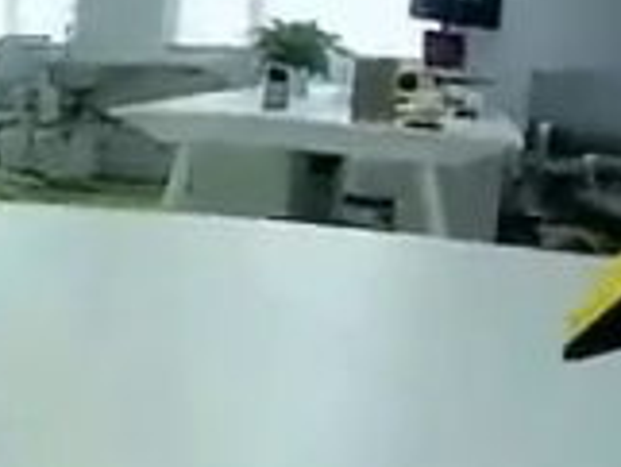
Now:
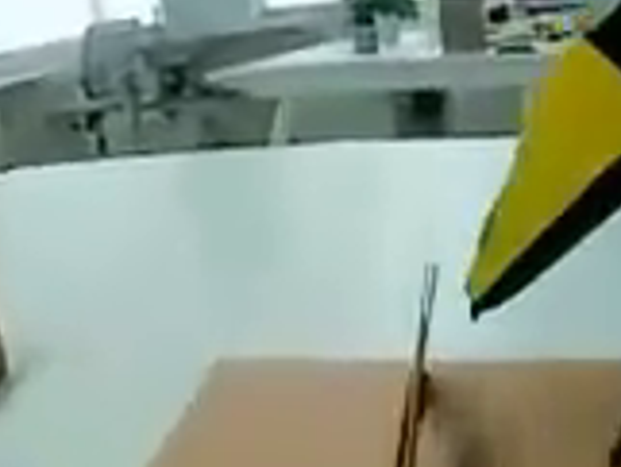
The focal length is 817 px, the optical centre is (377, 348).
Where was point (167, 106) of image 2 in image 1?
[64, 127]
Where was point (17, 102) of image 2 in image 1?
out of view
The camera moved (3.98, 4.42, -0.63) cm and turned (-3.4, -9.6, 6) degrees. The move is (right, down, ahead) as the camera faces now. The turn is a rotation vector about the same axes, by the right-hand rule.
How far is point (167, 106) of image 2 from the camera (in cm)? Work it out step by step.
Match in image 1: (64, 127)
Lens distortion: too large to triangulate
Estimated depth ≈ 460.8 cm
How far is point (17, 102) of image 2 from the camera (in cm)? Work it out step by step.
Match in image 1: out of view, so can't triangulate
Estimated depth ≈ 455.5 cm
